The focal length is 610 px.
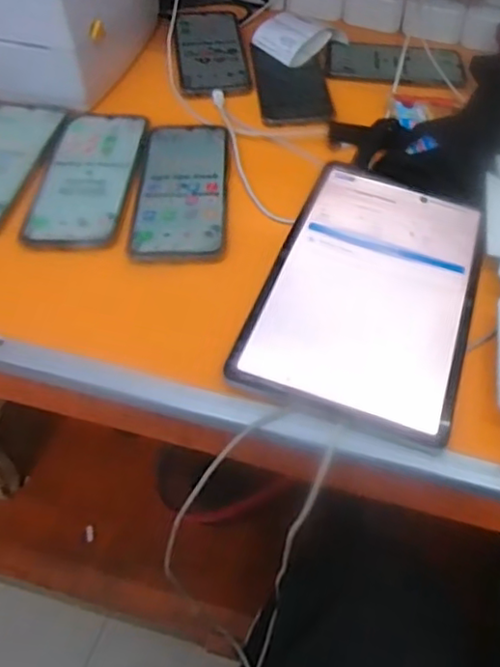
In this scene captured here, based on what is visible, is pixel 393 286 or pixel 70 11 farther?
pixel 70 11

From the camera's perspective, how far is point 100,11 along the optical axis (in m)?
0.578

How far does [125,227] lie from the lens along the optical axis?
1.825 feet

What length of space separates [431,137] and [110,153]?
0.325m

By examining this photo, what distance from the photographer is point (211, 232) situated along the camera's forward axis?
53.7cm

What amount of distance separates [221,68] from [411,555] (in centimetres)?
53.7

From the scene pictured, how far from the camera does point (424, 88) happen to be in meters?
0.642

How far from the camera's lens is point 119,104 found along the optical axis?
0.676 metres

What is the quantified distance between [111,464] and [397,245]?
2.461 ft

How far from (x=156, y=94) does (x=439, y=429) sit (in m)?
0.505

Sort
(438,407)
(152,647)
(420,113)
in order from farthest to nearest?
(152,647), (420,113), (438,407)

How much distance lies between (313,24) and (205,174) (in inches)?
9.94

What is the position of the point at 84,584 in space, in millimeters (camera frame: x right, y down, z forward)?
(-236, 358, 1093)

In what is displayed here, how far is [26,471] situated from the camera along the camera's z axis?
3.739ft

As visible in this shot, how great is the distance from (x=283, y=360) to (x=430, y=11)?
0.538 m

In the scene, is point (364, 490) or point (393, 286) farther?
point (393, 286)

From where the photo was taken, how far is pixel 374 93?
2.075 feet

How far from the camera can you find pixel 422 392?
44.6 centimetres

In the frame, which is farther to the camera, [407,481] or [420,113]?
[420,113]

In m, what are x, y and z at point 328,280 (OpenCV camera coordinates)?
(0.064, -0.045, 0.498)

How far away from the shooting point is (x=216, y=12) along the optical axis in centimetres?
73.1

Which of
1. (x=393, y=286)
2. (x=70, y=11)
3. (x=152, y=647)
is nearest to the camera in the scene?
(x=393, y=286)

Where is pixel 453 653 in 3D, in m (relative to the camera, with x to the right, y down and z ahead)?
(0.178, 0.264, 0.574)
